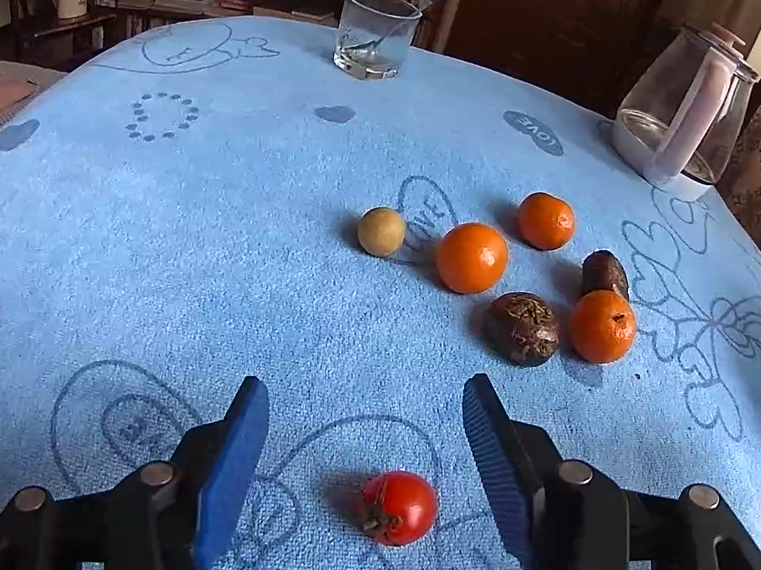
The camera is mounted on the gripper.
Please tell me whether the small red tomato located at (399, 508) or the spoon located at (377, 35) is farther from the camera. spoon
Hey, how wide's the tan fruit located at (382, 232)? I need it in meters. 0.026
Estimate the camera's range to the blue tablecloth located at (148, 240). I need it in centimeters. 20.5
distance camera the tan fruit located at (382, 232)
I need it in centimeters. 23.2
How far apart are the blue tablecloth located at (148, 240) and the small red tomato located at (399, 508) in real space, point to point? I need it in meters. 0.166
